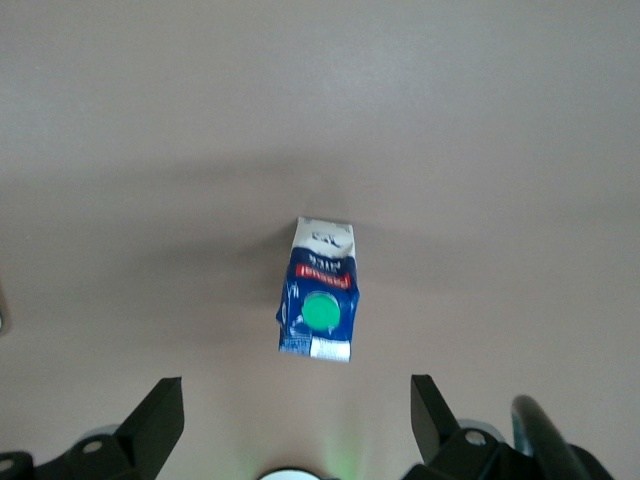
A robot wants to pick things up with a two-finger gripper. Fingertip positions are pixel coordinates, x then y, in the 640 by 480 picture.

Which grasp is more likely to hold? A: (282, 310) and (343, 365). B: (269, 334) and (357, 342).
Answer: B

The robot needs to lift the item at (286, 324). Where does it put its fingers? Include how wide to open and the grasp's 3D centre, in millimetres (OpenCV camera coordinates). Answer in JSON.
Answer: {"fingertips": [[272, 296], [362, 314]], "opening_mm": 90, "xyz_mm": [-4, 62, 377]}

